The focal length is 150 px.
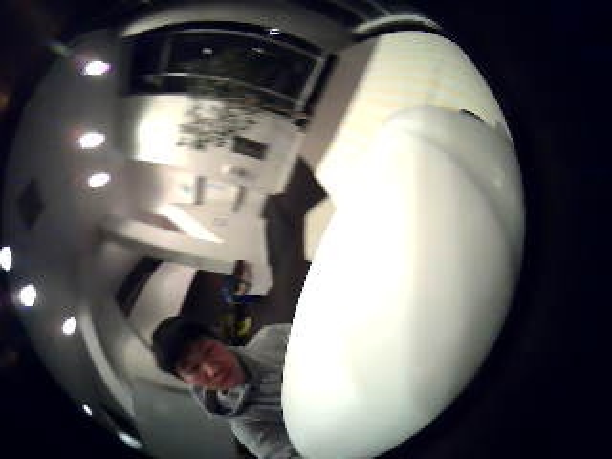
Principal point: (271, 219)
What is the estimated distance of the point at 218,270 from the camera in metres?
3.064

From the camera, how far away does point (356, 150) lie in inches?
18.38

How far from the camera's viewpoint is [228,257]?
292.1 centimetres

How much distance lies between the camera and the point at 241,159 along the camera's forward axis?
279.5 cm

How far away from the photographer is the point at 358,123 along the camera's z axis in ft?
1.520

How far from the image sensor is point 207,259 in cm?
281.1

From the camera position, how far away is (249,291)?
2.620m

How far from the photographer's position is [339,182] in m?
0.542
